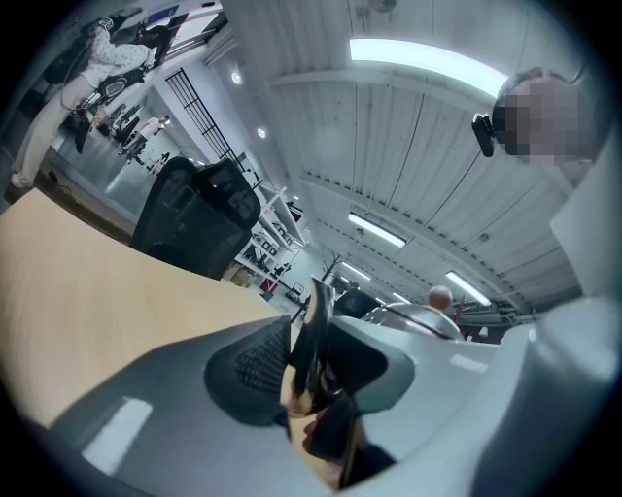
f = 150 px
From the viewpoint of this photo, the surface at (x=208, y=189) is 30cm away.
The camera is separated from the surface at (x=346, y=197) by 179cm.
The surface at (x=389, y=294) sits 325cm from the camera.
The surface at (x=209, y=280) lies at a distance from the surface at (x=346, y=197) of about 177cm.
From the viewpoint of this photo, the surface at (x=209, y=280) is 39cm away.
